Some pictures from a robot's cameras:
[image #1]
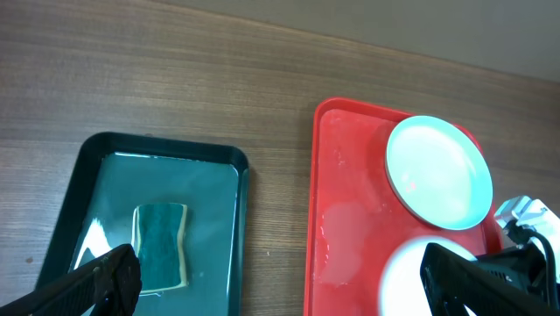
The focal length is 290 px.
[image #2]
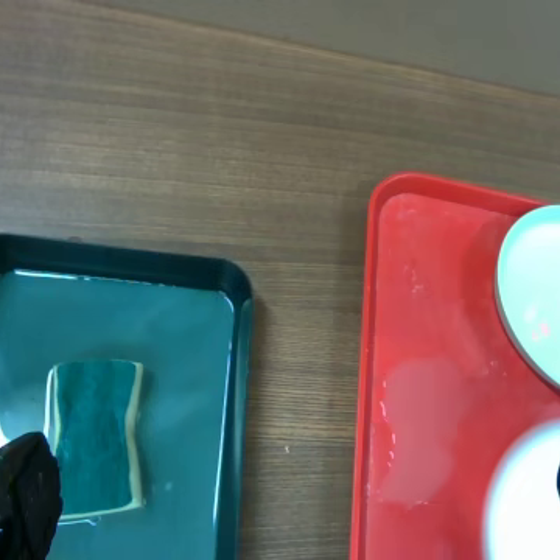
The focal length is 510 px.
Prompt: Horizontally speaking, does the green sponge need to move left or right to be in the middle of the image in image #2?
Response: right

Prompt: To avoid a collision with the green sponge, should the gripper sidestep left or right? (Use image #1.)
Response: right

